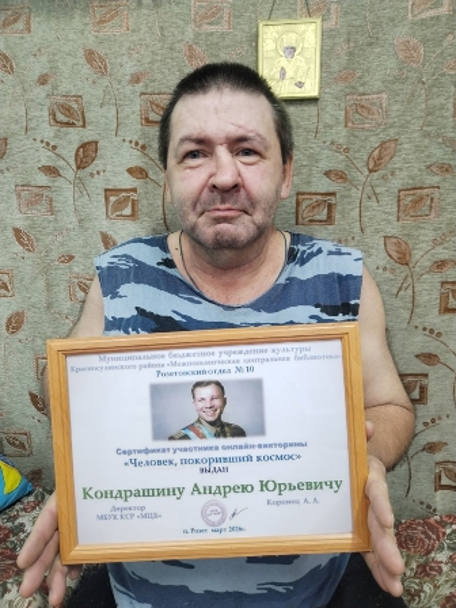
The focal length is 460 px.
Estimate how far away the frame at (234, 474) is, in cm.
48.0
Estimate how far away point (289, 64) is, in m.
0.778
